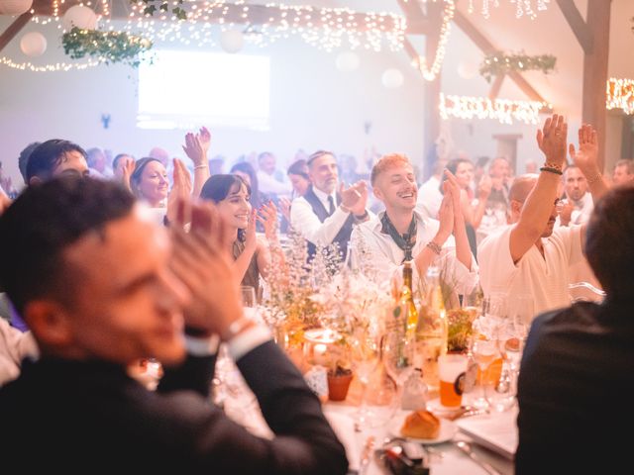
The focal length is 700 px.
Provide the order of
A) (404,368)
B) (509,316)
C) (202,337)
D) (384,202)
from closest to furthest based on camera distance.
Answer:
(202,337) < (404,368) < (509,316) < (384,202)

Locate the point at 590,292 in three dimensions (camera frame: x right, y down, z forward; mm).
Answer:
(1155, 232, 2955)

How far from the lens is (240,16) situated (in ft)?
28.7

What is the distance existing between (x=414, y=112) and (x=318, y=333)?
12.2m

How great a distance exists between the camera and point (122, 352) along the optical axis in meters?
0.87

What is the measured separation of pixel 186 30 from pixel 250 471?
1238 cm

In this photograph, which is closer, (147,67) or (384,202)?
(384,202)

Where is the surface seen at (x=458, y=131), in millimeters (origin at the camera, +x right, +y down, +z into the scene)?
(2623, -1979, 13023)

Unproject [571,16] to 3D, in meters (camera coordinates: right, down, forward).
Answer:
(2.78, -2.42, 7.68)

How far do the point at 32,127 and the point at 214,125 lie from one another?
10.2ft

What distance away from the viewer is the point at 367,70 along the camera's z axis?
44.8ft

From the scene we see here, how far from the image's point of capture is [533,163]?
353 inches

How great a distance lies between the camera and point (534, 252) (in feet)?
9.21

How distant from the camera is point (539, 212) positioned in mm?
2580

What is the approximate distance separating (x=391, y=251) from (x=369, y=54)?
1076cm

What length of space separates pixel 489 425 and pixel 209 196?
2.12m

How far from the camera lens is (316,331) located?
94.7 inches

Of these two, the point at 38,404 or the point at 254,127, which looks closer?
the point at 38,404

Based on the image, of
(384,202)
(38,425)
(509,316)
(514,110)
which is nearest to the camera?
(38,425)

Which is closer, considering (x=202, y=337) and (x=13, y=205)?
(x=13, y=205)

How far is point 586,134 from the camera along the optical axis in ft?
9.68

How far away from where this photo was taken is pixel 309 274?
2.43 meters

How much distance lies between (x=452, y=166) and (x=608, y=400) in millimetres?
5432
